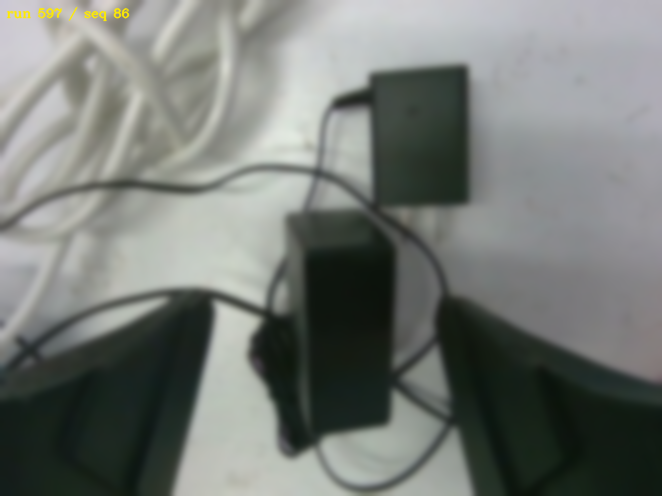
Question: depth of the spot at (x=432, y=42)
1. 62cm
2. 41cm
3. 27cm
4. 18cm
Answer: 4. 18cm

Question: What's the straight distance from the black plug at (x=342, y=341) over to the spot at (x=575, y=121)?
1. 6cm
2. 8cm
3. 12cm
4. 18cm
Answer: 3. 12cm

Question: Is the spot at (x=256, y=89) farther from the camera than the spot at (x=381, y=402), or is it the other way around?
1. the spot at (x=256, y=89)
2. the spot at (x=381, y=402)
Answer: 1. the spot at (x=256, y=89)

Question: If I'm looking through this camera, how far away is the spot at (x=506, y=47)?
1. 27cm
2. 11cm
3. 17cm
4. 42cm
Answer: 3. 17cm

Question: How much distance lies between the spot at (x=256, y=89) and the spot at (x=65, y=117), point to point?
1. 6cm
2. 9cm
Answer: 2. 9cm

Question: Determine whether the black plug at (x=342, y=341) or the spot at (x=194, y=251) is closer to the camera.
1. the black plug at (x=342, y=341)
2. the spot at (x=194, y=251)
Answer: 1. the black plug at (x=342, y=341)

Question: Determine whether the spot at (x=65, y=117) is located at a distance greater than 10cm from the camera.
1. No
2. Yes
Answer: 2. Yes

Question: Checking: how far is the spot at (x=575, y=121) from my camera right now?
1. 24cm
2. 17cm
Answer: 2. 17cm

